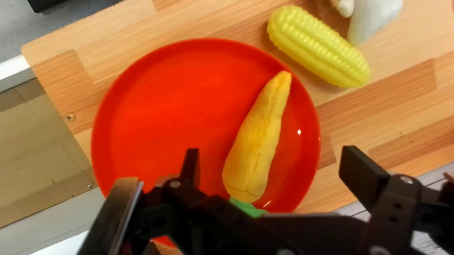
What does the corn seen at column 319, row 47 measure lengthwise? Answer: approx. 9.2 centimetres
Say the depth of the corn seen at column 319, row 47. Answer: approx. 19.4 centimetres
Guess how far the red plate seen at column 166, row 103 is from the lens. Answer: approx. 22.0 centimetres
